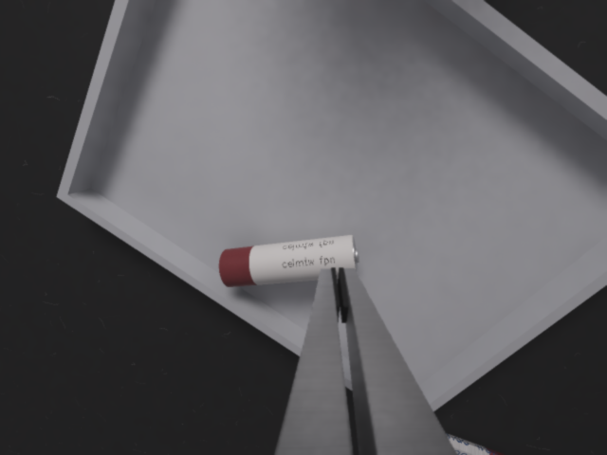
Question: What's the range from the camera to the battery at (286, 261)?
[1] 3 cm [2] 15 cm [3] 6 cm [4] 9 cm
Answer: [2]

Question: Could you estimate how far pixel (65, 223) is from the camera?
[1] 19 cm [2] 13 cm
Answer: [1]

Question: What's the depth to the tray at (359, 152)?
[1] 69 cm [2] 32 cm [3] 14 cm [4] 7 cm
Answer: [3]

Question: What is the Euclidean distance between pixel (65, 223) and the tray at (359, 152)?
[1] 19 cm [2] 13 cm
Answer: [1]

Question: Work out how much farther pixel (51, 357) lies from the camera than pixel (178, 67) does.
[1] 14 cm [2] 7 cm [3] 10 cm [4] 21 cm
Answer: [3]

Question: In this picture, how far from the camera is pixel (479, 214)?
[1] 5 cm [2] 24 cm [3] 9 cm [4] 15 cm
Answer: [4]

